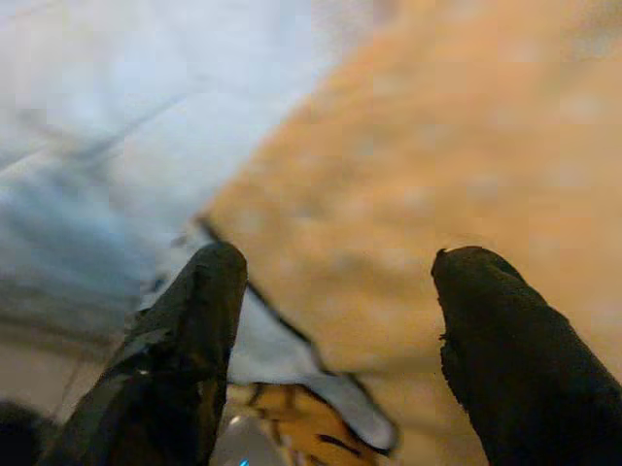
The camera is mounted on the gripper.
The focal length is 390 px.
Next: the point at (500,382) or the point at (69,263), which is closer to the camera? The point at (500,382) is closer to the camera.
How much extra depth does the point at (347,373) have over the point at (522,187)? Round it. The point at (347,373) is 6 centimetres farther back.
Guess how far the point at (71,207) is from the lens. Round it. About 23 centimetres from the camera.
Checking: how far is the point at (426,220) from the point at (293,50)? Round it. Somewhere around 14 centimetres.
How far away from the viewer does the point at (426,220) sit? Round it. That's 16 centimetres.
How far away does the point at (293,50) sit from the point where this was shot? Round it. Depth: 23 centimetres.
